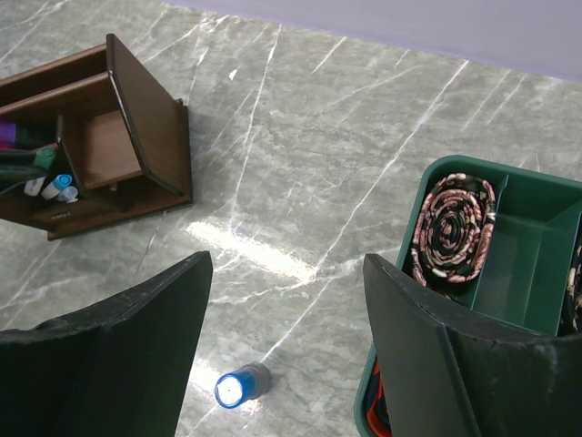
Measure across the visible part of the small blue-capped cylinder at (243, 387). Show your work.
Physical span ≈ 2.6 cm
Endpoints: (236, 371), (249, 399)
Apparent span = √((249 - 236)² + (399 - 371)²) = 31 px
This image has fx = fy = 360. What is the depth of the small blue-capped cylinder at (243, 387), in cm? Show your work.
Depth = focal length · physical span / apparent span = 360 · 2.6 / 31 = 30.2 cm
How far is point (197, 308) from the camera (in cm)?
13.2
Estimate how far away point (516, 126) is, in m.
0.377
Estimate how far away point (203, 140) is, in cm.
45.4
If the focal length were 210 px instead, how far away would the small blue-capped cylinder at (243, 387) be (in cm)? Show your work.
Depth = focal length · physical span / apparent span = 210 · 2.6 / 31 = 17.6 cm
